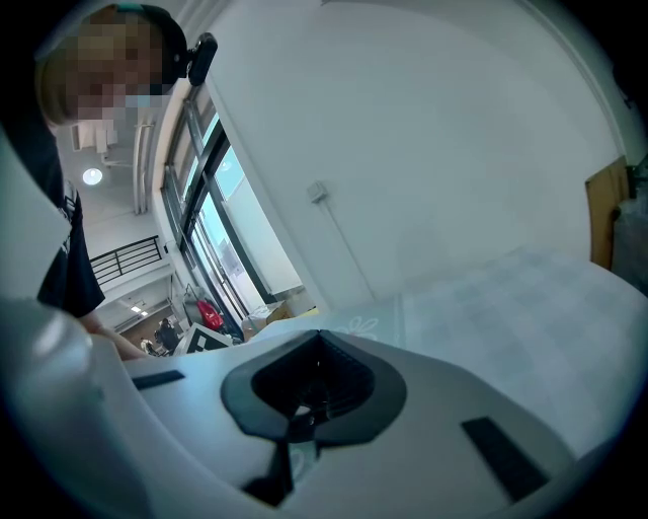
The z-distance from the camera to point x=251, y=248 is 5.2 ft.
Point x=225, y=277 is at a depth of 6.6 ft.
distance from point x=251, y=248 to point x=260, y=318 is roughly 2.6 ft
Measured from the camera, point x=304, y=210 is 2.6 ft away.
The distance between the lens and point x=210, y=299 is 7.8 ft.
